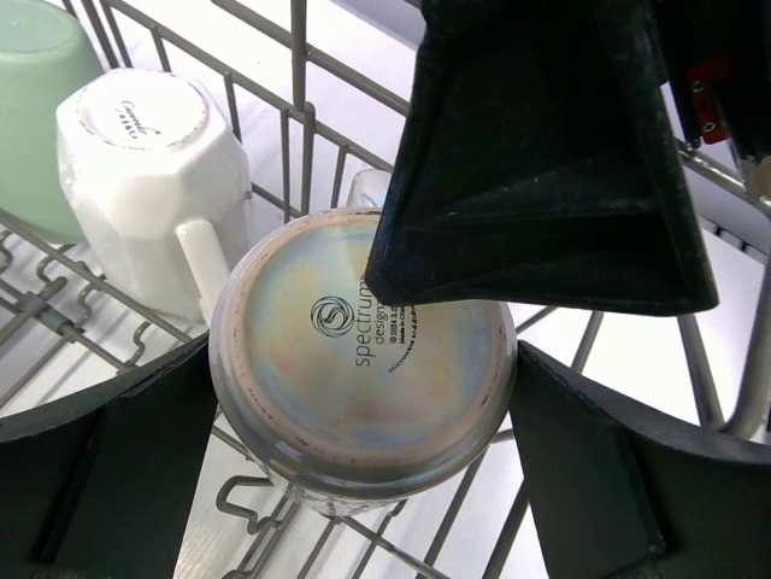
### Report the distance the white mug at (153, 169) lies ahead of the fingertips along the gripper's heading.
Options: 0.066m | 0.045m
0.066m

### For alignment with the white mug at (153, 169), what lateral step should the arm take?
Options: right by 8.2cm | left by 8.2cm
left by 8.2cm

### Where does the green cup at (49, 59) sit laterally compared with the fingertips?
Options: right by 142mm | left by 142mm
left by 142mm

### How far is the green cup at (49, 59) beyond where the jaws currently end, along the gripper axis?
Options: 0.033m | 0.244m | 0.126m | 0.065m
0.126m

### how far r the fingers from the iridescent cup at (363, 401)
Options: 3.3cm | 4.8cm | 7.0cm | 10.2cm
3.3cm

